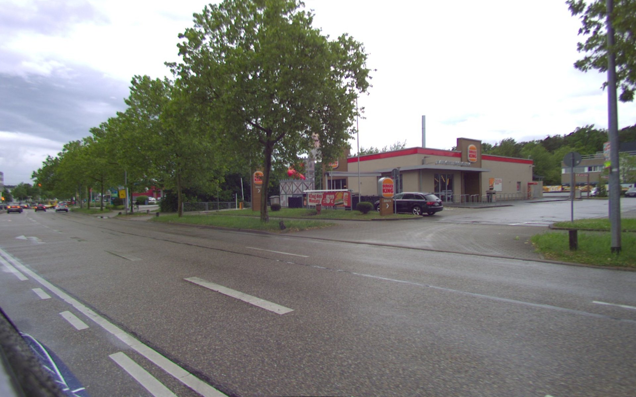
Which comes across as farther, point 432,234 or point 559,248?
point 432,234

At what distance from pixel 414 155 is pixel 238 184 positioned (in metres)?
24.8

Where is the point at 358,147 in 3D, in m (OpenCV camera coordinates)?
(3.11, -3.29, 22.55)

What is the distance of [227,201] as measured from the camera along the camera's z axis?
42966 millimetres

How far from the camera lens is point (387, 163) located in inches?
1288

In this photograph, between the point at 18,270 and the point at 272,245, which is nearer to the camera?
the point at 18,270

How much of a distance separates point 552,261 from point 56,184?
77942 mm

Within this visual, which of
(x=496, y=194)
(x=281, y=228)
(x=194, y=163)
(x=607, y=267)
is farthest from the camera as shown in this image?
(x=496, y=194)

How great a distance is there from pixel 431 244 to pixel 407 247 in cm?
84

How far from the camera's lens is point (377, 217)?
1942 centimetres

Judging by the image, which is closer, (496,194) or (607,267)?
(607,267)

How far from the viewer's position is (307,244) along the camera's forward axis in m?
11.8

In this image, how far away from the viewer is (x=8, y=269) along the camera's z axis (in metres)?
7.64

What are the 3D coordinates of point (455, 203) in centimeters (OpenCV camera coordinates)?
(1380, 63, 3204)

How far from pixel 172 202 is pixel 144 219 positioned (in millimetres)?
7806

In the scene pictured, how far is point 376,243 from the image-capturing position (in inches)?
463

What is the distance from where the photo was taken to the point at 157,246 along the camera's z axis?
11843 mm

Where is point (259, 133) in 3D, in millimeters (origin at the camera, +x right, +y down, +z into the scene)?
(-3012, -3512, 18576)

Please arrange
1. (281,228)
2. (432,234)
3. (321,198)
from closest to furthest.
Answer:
(432,234), (281,228), (321,198)

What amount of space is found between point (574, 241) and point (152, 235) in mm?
16605

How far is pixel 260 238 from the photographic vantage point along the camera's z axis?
14435 millimetres

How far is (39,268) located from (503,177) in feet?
142

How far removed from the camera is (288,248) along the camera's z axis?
10.8 meters
